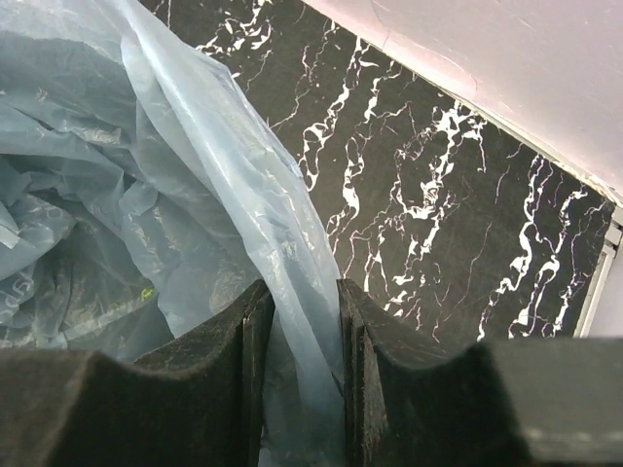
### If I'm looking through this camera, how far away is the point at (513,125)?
46.9 cm

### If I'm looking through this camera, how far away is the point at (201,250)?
18.4 cm

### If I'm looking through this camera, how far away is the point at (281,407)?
12.4 cm

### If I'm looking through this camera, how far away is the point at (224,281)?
17.3 cm

